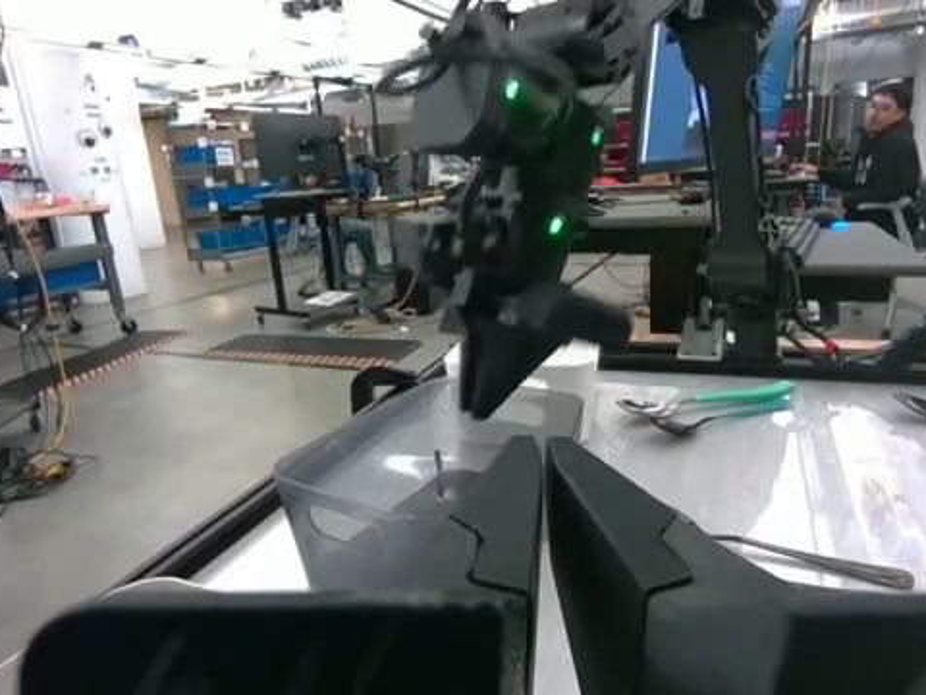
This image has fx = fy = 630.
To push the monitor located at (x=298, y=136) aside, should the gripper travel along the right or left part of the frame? left
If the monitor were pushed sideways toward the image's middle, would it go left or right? right
